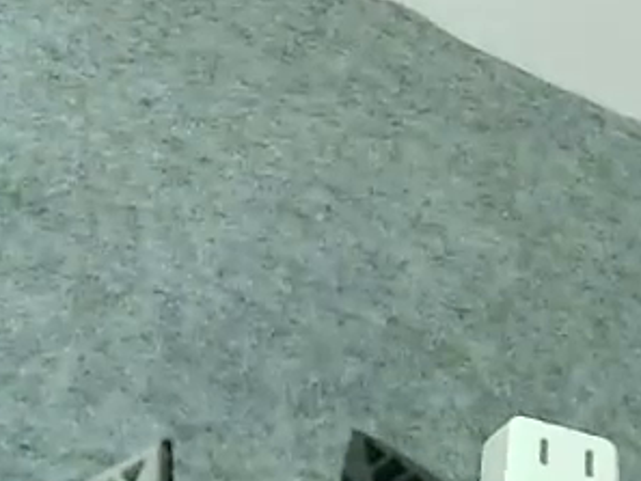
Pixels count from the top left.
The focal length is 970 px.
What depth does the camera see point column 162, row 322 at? I'd estimate 268 millimeters.
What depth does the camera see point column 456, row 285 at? I'd estimate 315 millimeters.
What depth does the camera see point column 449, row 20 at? I'd estimate 419 millimeters.
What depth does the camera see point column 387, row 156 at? I'd estimate 351 millimeters.
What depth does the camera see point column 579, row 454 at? I'd estimate 251 millimeters.
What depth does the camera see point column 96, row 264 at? I'd estimate 276 millimeters.
